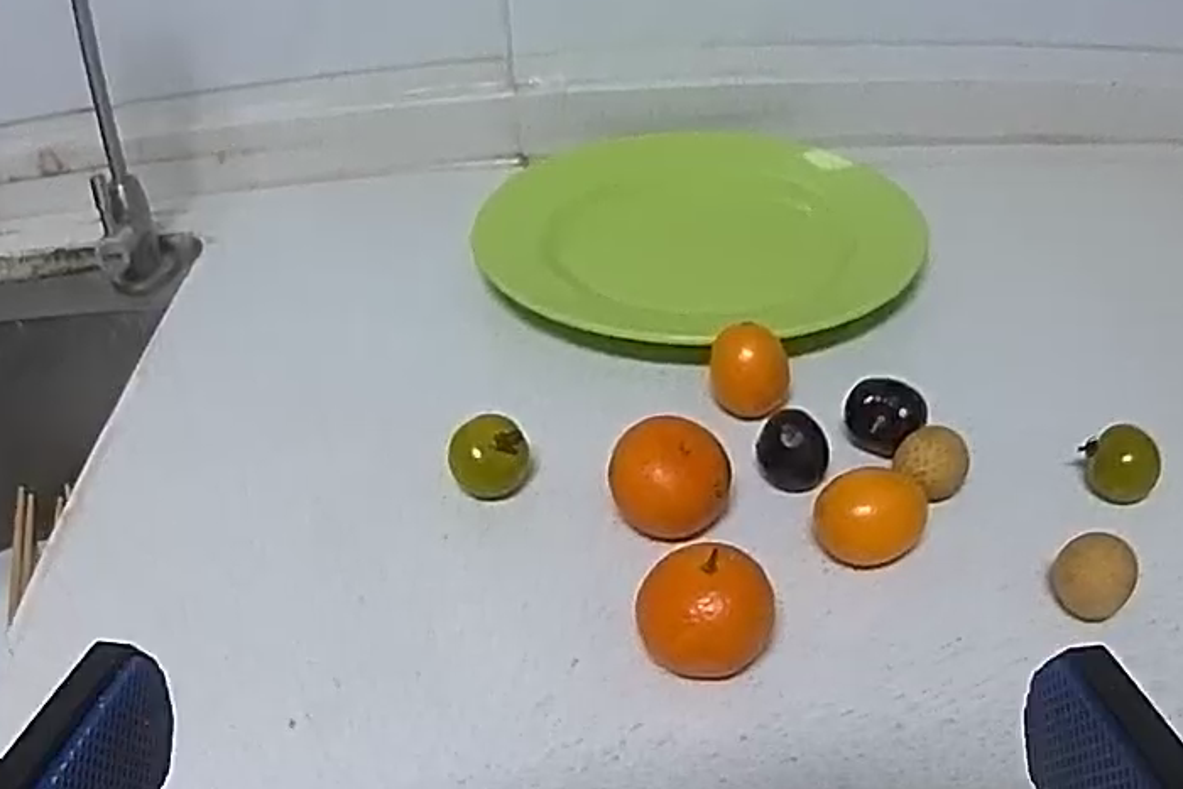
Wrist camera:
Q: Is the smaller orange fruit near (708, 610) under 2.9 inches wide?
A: Yes.
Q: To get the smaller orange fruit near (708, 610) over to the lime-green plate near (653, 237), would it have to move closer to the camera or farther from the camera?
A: Farther.
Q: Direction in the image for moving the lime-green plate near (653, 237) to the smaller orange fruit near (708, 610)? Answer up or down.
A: Down.
